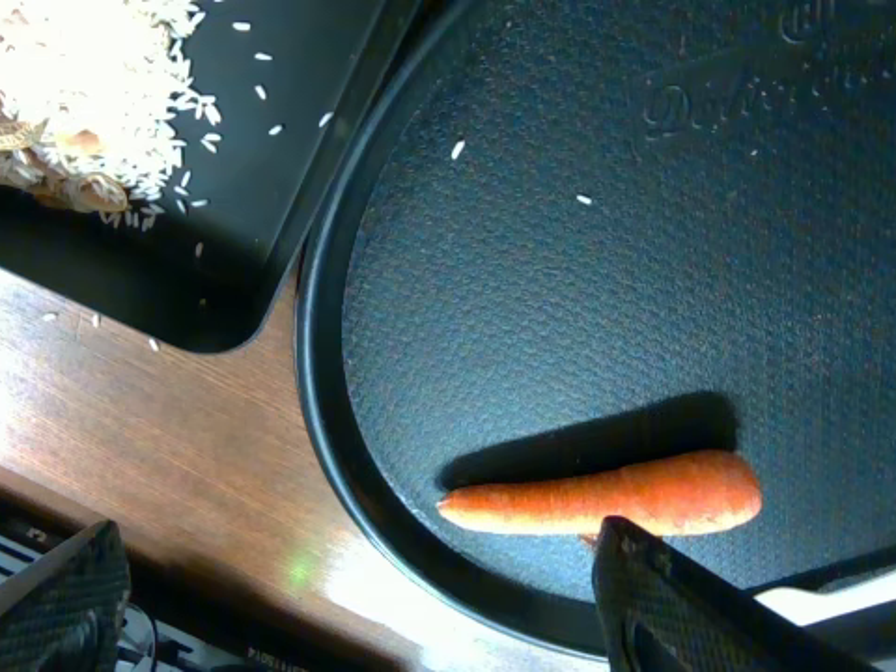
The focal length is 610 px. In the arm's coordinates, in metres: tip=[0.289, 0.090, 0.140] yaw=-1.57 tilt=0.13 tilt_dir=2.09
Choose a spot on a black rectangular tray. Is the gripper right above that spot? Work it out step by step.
Black rectangular tray: at (196, 299)
Spot straight below the gripper: (409, 231)
Error right in the image ≈ -0.078 m
Error up in the image ≈ -0.026 m
Image right, in the arm's axes = (cos(yaw), sin(yaw)) = (cos(-1.57), sin(-1.57)) = (0.001, -1.000)
Image up, in the arm's axes = (-sin(yaw), cos(yaw)) = (1.000, 0.001)
Move = error right * image right + error up * image up = -0.078 * (0.001, -1.000) + (-0.026) * (1.000, 0.001) = (-0.026, 0.078) m
New position = tip + move = (0.289, 0.090) + (-0.026, 0.078) = (0.263, 0.168) m
Distance to move = sqrt((-0.026)^2 + 0.078^2) = 0.082 m
Lined up (within 0.02 m)? 0.082 >= 0.02, so no
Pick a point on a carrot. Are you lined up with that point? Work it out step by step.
Carrot: at (689, 493)
Spot straight below the gripper: (409, 231)
Error right in the image ≈ 0.118 m
Error up in the image ≈ -0.096 m
Image right, in the arm's axes = (cos(yaw), sin(yaw)) = (cos(-1.57), sin(-1.57)) = (0.001, -1.000)
Image up, in the arm's axes = (-sin(yaw), cos(yaw)) = (1.000, 0.001)
Move = error right * image right + error up * image up = 0.118 * (0.001, -1.000) + (-0.096) * (1.000, 0.001) = (-0.096, -0.118) m
New position = tip + move = (0.289, 0.090) + (-0.096, -0.118) = (0.193, -0.028) m
Distance to move = sqrt((-0.096)^2 + (-0.118)^2) = 0.152 m
Lined up (within 0.02 m)? 0.152 >= 0.02, so no
